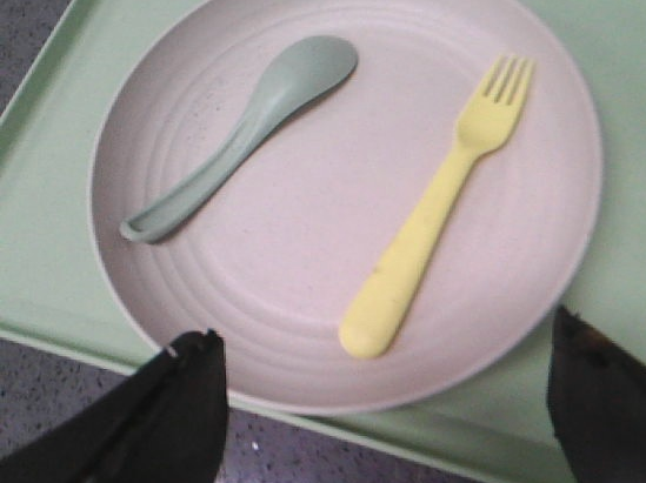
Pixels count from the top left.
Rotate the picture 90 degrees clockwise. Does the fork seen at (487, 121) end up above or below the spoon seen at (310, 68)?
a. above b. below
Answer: b. below
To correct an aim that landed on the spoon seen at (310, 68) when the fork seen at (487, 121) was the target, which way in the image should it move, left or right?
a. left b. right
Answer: b. right
